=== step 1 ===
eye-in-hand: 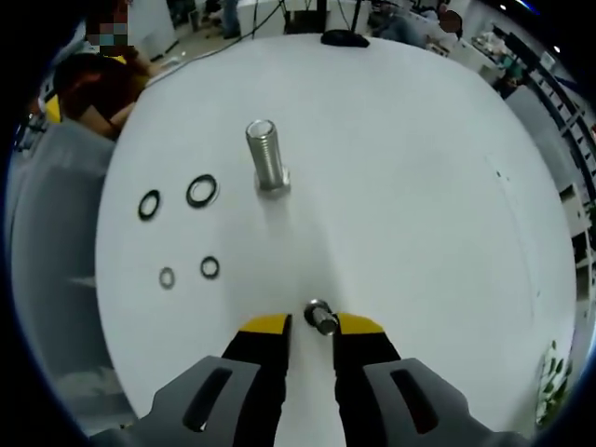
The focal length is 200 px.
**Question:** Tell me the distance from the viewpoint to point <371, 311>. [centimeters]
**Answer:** 13.6

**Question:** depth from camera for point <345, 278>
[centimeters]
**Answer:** 14.4

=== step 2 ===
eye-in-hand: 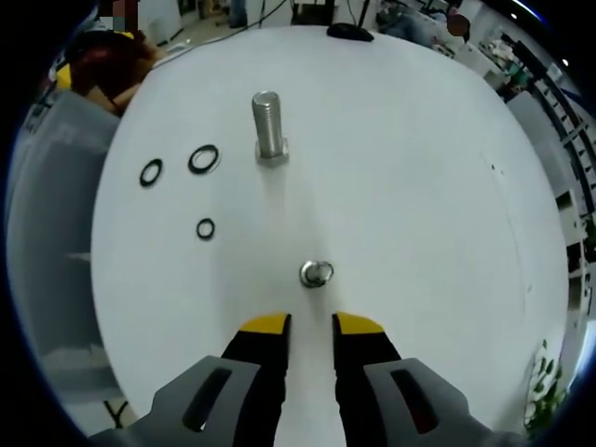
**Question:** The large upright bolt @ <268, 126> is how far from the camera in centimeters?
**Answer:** 12.5

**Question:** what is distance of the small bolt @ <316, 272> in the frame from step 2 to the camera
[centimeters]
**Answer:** 14.4

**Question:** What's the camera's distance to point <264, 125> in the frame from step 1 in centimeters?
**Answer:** 10.7

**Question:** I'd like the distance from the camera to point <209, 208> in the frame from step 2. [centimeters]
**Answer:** 15.4

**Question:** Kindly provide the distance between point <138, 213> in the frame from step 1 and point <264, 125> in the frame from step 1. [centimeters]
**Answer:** 17.1

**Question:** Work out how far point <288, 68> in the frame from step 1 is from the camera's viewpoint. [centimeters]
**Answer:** 23.7

